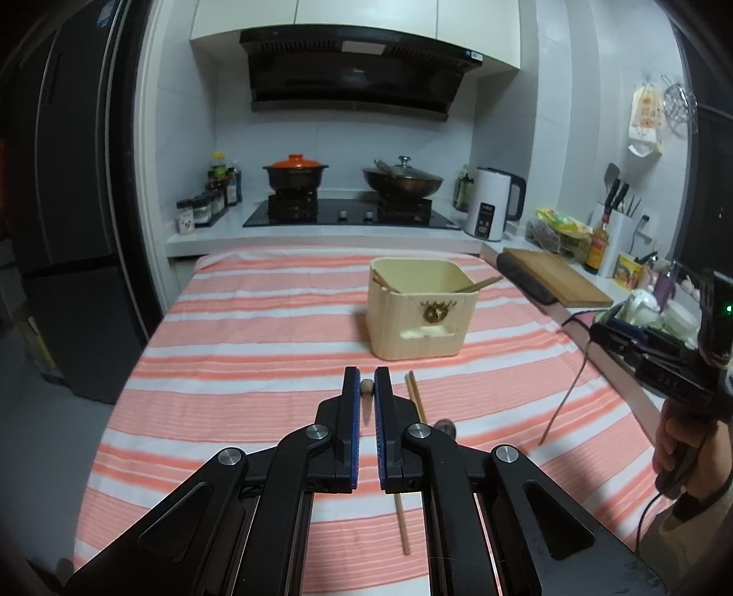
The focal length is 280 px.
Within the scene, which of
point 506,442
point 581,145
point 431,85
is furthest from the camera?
point 431,85

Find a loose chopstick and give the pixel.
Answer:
(412, 399)

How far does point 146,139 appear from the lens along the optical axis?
497 millimetres

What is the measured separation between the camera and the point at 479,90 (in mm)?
1030

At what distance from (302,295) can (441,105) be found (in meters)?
1.088

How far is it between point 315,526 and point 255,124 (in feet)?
4.576

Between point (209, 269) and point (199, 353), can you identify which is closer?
point (199, 353)

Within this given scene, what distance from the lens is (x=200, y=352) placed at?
415 millimetres

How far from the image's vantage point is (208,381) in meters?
0.369

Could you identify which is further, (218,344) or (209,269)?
(209,269)

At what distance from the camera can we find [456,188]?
1307mm

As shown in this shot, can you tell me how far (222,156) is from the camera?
1.001m

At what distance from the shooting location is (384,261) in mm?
489

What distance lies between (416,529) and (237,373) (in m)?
0.328

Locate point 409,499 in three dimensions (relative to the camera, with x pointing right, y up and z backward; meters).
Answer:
(0.050, -0.213, -0.252)

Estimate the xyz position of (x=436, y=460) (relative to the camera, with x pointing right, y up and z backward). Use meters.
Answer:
(0.019, -0.040, -0.062)

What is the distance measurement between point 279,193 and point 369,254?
462 mm

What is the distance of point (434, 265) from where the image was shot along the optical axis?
1.665 ft

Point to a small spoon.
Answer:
(445,424)

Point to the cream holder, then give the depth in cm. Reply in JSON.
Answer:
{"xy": [419, 311], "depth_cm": 40.3}
